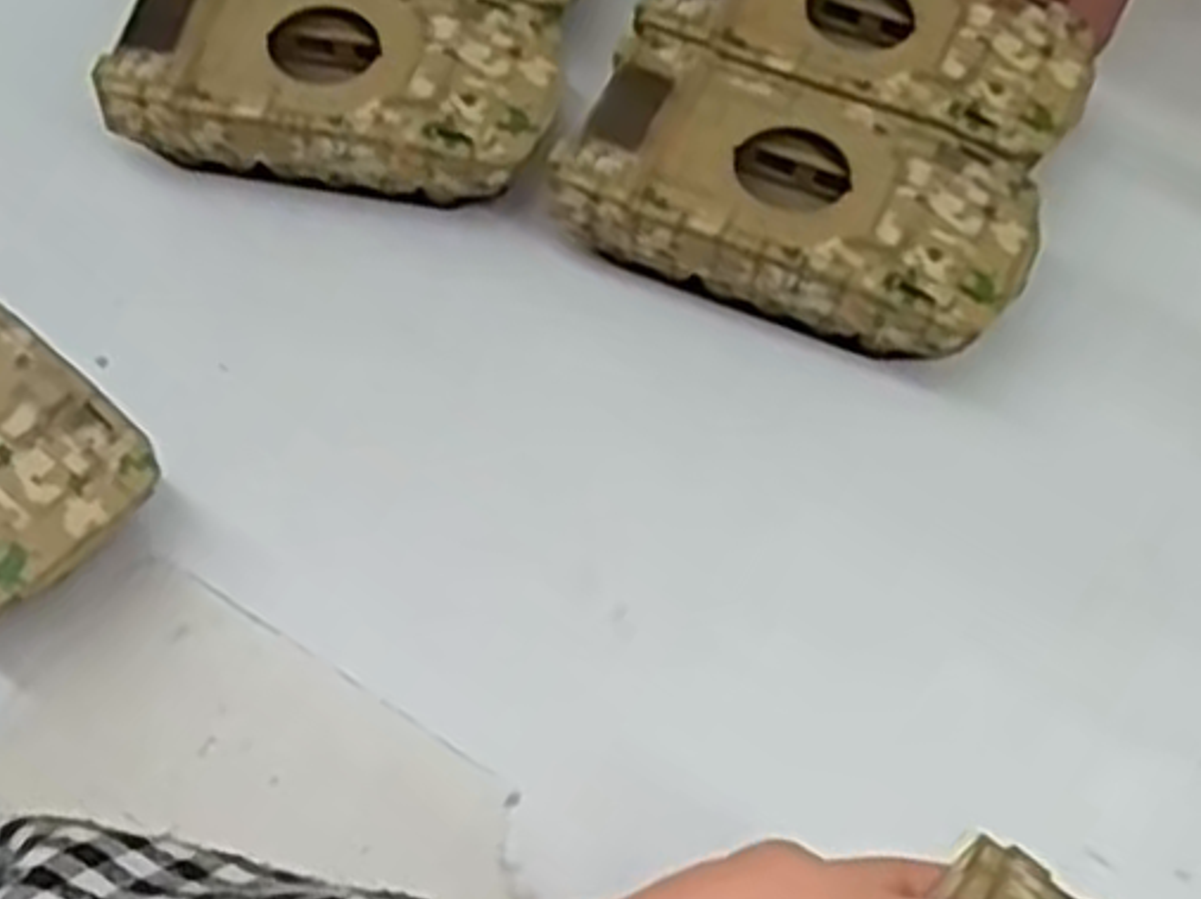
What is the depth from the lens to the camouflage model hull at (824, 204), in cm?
32.7
